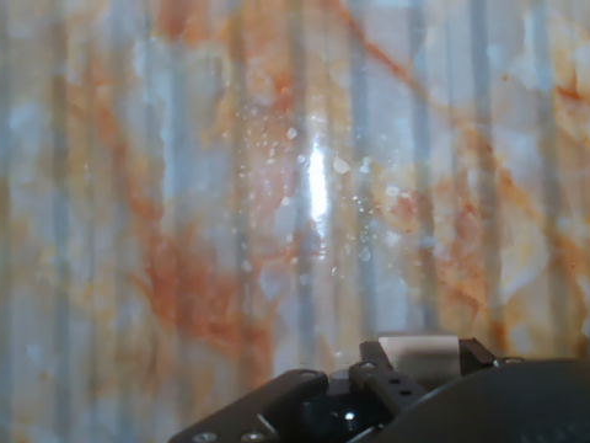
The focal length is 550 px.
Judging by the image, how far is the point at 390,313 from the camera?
0.400m

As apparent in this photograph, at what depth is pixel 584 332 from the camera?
383 mm

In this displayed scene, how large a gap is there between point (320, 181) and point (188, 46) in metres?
0.145

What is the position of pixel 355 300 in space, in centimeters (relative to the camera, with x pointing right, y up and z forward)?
(4.4, -5.8, 40.3)

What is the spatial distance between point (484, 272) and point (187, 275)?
0.218 meters

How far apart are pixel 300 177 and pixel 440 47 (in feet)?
0.466

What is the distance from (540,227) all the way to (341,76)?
18.2cm

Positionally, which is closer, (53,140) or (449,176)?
(449,176)

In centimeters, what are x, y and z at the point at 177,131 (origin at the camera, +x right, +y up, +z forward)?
(-8.8, 6.8, 42.6)

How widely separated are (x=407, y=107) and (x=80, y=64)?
0.824 ft

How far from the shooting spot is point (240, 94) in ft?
1.387

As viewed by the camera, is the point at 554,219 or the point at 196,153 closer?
the point at 554,219

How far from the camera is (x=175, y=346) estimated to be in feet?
1.364

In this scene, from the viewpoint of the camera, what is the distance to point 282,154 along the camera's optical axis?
1.365 feet

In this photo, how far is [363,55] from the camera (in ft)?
1.360

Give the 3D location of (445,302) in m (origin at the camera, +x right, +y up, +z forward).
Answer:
(0.109, -0.058, 0.396)

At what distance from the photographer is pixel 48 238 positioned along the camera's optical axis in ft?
1.416

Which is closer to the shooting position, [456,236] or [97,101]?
[456,236]

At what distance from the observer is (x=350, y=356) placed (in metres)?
0.401

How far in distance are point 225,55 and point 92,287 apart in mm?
200

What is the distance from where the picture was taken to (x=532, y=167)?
395 millimetres
